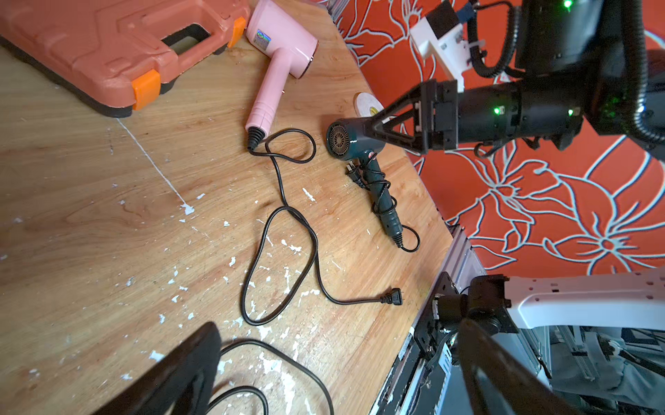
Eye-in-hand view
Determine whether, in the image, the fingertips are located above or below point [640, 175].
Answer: below
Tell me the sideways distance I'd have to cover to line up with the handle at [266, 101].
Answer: 4.4 in to the left
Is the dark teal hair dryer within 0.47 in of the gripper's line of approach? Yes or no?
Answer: no
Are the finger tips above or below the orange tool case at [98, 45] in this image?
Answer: below
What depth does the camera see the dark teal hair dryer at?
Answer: 16.4 in
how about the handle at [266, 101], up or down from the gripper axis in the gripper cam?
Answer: up
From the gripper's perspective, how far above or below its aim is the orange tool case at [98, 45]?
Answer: 4.6 in up
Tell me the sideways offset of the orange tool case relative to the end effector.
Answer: 10.5 in to the left
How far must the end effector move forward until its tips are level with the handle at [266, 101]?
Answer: 13.3 in
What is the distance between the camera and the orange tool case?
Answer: 10.2 in
